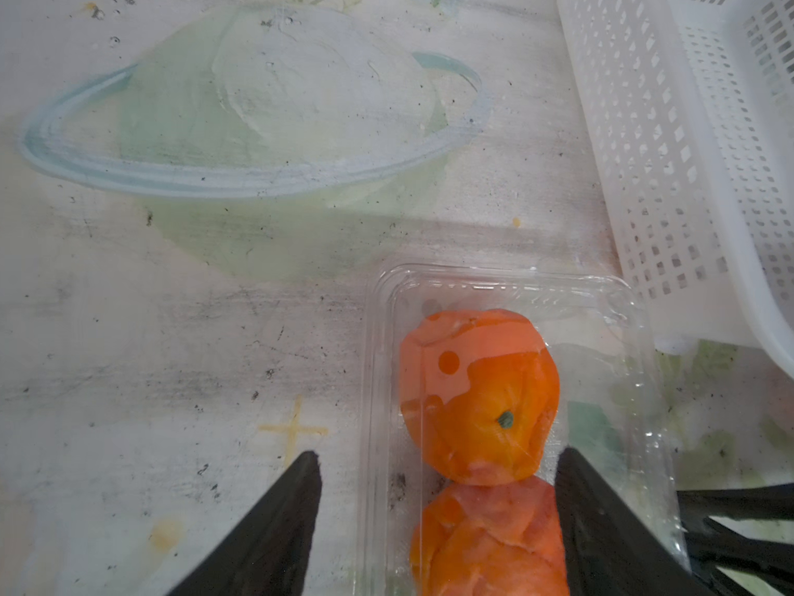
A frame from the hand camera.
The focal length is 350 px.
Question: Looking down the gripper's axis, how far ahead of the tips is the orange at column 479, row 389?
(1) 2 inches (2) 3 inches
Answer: (1) 2 inches

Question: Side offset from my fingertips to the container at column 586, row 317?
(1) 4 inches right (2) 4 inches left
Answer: (1) 4 inches right

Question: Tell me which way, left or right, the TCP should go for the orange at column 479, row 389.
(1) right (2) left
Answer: (1) right

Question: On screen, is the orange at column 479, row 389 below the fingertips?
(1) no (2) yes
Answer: (1) no

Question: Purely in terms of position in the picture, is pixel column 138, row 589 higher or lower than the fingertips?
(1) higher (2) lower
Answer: (2) lower

